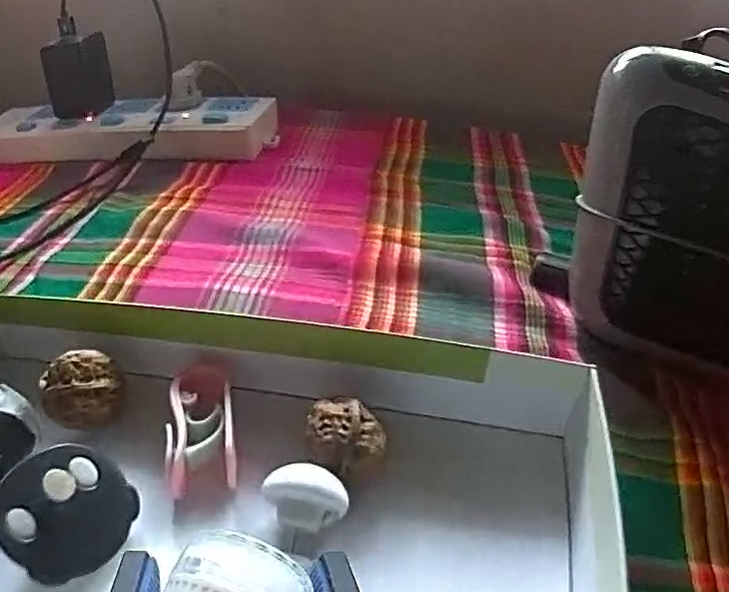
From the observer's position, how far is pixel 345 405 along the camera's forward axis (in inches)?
7.47

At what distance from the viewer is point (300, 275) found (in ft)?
0.969

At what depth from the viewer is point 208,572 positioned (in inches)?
3.79

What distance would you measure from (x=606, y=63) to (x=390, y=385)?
437 millimetres

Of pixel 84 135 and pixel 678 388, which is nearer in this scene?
pixel 678 388

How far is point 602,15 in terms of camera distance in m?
0.481

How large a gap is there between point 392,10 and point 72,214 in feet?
1.076

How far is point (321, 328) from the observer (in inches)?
8.11

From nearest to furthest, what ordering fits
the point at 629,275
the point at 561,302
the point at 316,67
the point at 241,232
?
the point at 629,275 < the point at 561,302 < the point at 241,232 < the point at 316,67

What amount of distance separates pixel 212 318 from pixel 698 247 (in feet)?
0.618

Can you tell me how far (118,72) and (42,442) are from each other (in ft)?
1.511

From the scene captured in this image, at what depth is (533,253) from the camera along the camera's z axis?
1.093ft

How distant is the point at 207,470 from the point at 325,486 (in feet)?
0.155

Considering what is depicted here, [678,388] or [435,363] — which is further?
[678,388]

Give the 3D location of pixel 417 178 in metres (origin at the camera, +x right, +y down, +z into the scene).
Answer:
(0.037, -0.078, 0.402)

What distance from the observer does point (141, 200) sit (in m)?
0.359

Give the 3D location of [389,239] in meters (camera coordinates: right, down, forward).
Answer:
(0.014, -0.030, 0.328)

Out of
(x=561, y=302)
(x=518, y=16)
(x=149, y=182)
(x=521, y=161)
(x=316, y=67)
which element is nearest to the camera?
(x=561, y=302)

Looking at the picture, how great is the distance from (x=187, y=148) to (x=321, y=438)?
0.292 metres

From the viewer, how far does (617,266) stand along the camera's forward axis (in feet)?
0.787

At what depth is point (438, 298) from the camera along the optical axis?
0.286m

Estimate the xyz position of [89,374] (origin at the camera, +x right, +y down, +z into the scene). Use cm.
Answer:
(-9.3, 2.5, 19.3)

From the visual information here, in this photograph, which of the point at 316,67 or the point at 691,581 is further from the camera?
the point at 316,67
